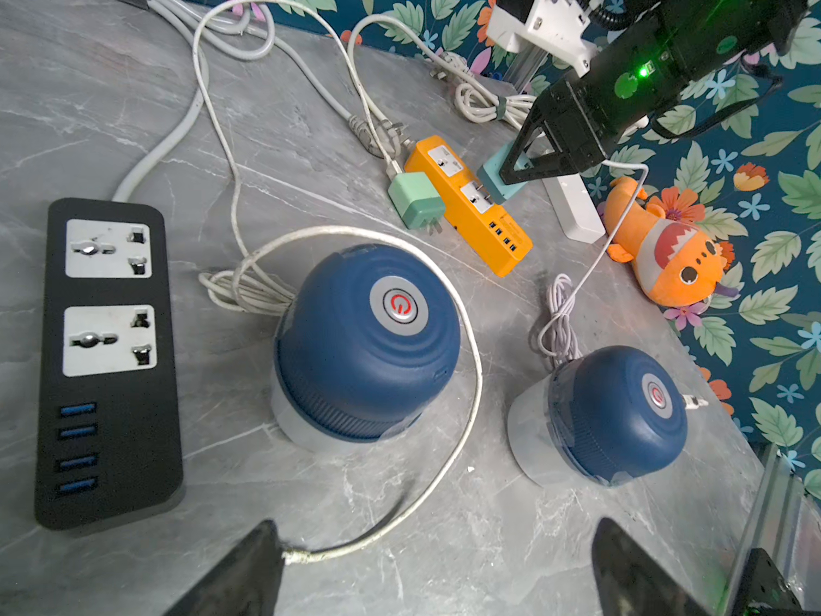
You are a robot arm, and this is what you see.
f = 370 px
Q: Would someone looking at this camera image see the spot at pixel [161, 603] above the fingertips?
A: no
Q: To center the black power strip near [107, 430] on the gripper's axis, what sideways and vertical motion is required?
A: 5.9 inches left; 0.9 inches down
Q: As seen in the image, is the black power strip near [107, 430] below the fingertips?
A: no
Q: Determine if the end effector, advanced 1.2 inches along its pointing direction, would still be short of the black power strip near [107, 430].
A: yes
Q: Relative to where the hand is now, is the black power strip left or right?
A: left
